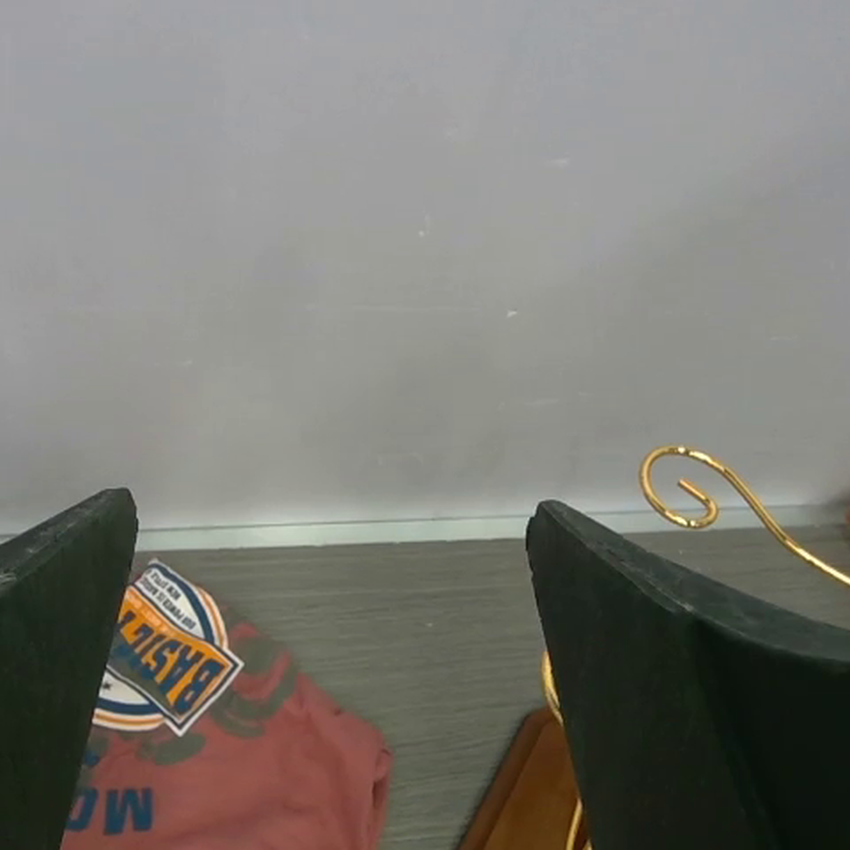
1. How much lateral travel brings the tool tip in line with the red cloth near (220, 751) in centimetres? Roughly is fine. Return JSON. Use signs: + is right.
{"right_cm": -8}
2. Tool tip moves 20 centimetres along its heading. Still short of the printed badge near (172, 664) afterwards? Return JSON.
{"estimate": false}
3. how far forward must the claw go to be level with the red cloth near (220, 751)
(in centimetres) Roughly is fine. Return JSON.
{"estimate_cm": 4}
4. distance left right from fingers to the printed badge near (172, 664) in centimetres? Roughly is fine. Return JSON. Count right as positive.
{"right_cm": -11}
